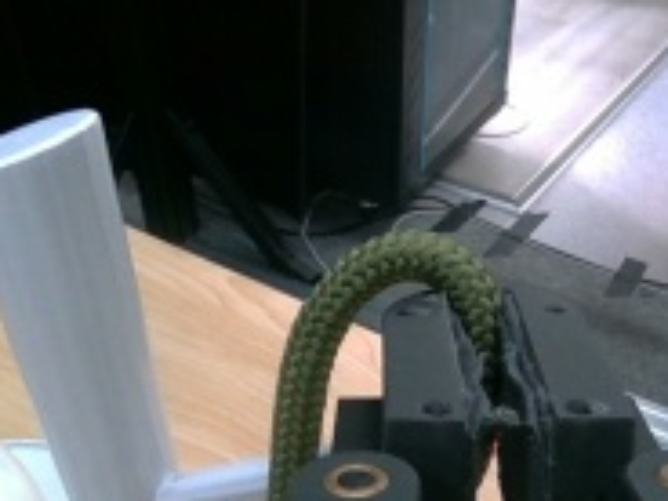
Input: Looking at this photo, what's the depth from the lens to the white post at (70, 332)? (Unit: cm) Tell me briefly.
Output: It's 11.9 centimetres away.
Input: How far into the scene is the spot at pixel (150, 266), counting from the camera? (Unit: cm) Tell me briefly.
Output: Roughly 52.1 centimetres.
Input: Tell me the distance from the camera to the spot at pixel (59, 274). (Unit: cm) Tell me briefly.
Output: I'd estimate 11.3 centimetres.
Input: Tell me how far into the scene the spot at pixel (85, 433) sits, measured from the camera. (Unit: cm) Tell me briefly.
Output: Roughly 13.0 centimetres.
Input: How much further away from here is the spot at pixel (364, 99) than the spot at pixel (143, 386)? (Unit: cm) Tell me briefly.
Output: by 138.1 centimetres
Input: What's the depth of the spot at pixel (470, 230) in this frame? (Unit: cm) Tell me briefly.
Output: About 165.4 centimetres from the camera.
